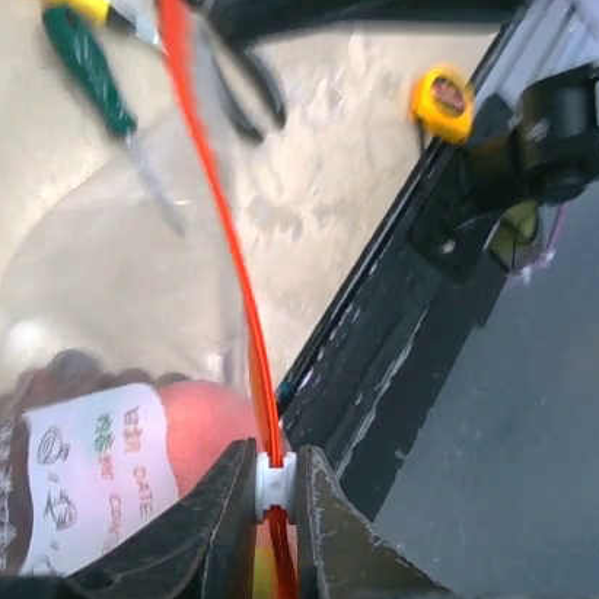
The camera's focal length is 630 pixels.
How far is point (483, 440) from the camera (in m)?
0.56
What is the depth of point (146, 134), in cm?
43.1
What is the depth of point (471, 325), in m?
0.57
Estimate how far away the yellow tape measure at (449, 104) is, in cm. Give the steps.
Actual size ~ 6.2 cm
Opposite edges: (414, 87), (473, 117)
Apparent size = sqrt((473 - 414)**2 + (117 - 87)**2) = 66 px
Depth = focal length * actual size / apparent size = 630 * 6.2 / 66 = 59.2 cm
